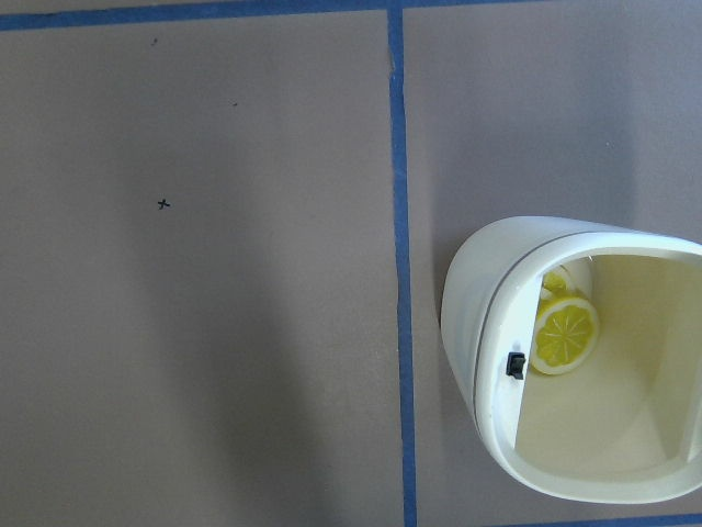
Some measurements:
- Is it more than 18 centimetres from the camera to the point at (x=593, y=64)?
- yes
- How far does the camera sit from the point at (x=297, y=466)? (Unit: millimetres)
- 396 millimetres
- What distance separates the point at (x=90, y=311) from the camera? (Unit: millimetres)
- 371 millimetres
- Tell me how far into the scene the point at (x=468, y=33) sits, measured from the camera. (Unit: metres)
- 0.339 metres
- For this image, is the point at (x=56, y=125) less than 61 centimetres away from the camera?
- yes
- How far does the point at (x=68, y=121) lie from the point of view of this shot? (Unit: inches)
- 13.6 inches
